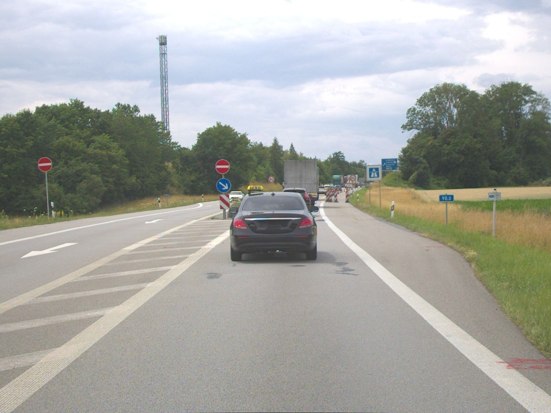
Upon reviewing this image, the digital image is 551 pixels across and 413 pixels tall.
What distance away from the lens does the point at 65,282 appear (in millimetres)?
18976

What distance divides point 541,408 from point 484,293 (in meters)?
9.03

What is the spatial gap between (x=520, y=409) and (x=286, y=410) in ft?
5.28

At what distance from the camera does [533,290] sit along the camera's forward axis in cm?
1608

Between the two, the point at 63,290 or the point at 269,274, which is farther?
the point at 269,274

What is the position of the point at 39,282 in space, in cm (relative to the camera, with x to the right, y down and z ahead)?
(-382, 122, 1918)

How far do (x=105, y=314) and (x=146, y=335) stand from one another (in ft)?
7.04

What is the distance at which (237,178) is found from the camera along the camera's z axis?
61.1m

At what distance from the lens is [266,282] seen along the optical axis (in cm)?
1903

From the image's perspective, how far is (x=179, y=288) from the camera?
58.1ft

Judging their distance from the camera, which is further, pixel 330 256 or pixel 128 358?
pixel 330 256

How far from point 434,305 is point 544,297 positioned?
55.0 inches

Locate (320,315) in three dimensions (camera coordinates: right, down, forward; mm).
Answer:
(538, 1292, 14058)

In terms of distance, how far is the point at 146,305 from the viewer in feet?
49.9

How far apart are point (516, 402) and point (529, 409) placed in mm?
278

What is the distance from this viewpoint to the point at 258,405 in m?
8.19

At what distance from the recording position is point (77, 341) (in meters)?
11.7

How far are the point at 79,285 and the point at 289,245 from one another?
19.1 feet

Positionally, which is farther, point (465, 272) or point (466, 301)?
point (465, 272)

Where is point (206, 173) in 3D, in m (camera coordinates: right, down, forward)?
(-3.58, -1.72, 61.55)

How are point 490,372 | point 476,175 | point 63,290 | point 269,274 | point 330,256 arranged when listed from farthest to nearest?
point 476,175
point 330,256
point 269,274
point 63,290
point 490,372

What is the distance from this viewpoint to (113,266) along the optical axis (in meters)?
23.0

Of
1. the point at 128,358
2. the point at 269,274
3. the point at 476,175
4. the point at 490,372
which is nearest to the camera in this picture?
the point at 490,372
